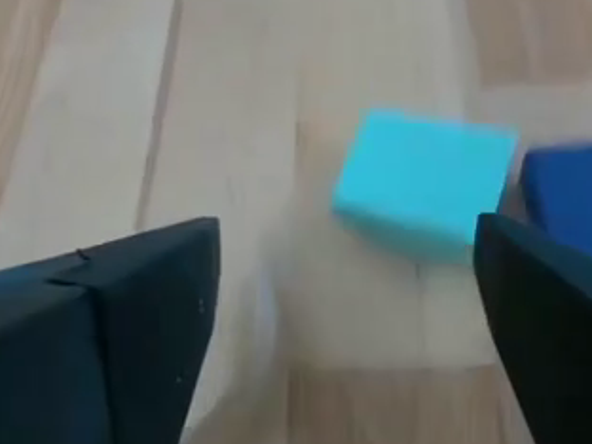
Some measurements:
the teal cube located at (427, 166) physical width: 3.4 centimetres.
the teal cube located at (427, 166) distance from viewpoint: 14.0 centimetres.
